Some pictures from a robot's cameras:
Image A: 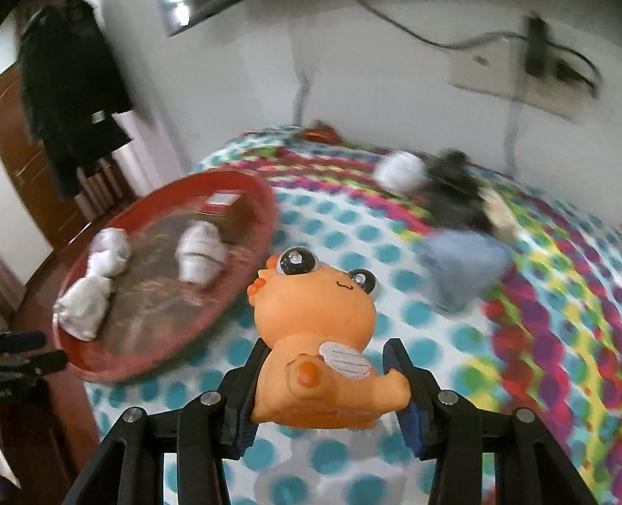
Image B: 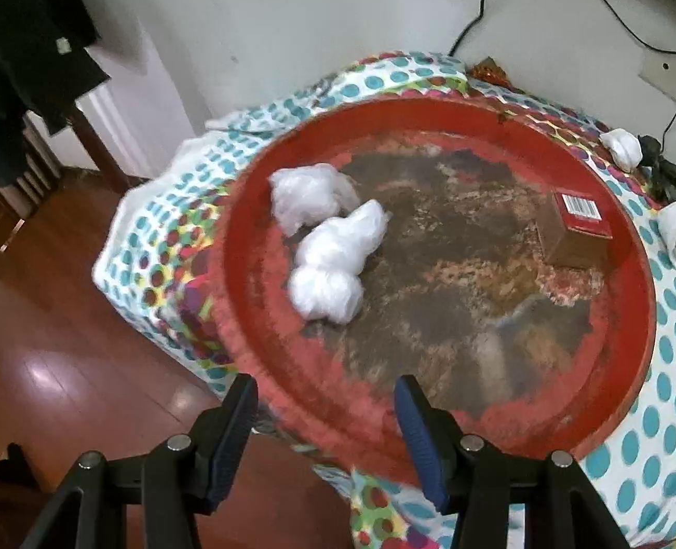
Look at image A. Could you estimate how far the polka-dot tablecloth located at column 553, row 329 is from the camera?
Roughly 0.148 m.
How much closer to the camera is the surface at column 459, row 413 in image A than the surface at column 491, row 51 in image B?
0.289 m.
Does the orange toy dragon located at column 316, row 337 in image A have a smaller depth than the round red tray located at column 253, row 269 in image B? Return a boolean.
True
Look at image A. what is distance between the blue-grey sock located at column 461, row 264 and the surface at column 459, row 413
Roughly 0.114 m.
